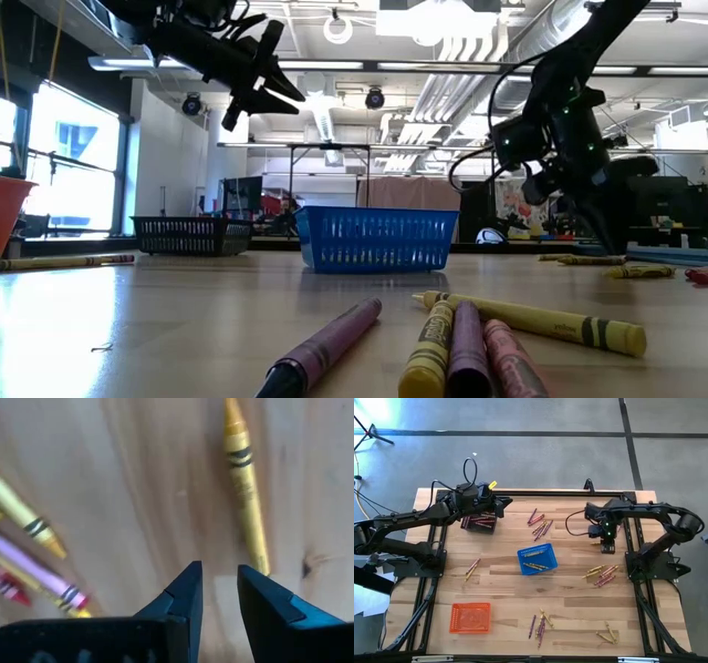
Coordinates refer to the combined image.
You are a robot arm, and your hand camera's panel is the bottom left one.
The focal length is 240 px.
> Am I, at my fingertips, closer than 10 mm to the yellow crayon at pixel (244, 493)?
no
